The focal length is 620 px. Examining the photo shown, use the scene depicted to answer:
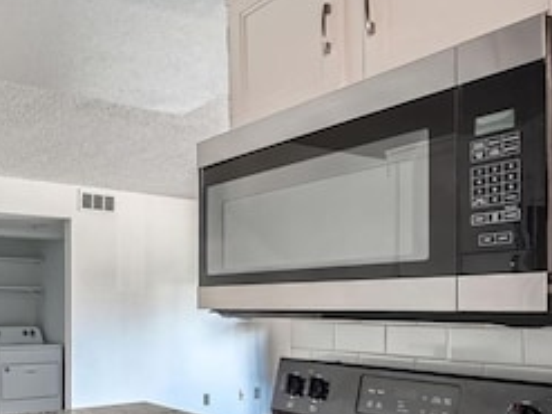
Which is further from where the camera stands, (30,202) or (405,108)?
(30,202)

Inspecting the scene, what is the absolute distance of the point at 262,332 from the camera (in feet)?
23.1

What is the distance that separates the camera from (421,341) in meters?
1.52

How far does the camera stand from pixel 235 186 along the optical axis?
1.47 metres

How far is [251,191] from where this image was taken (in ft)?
4.70

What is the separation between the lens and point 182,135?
3946 millimetres

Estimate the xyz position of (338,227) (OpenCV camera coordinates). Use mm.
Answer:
(108, 45, 1254)

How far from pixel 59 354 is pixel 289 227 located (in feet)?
15.2

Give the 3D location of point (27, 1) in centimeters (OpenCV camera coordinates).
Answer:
(-74, -61, 182)

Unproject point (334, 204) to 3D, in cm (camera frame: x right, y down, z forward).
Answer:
(10, 0, 127)

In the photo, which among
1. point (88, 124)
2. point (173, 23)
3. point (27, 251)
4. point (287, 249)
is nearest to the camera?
point (287, 249)

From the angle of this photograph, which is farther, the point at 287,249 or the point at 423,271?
the point at 287,249

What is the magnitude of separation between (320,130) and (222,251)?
0.38m

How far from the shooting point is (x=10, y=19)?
6.33 ft

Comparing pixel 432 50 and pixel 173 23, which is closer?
pixel 432 50

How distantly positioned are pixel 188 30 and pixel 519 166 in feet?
4.57

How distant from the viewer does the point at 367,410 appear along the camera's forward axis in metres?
1.42

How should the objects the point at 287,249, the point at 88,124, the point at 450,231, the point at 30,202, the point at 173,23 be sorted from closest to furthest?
the point at 450,231
the point at 287,249
the point at 173,23
the point at 88,124
the point at 30,202

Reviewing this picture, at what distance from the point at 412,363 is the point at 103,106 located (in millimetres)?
2299

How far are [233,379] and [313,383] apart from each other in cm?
527

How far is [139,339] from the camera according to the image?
575cm

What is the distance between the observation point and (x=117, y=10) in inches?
76.5

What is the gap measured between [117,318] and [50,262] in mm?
1168
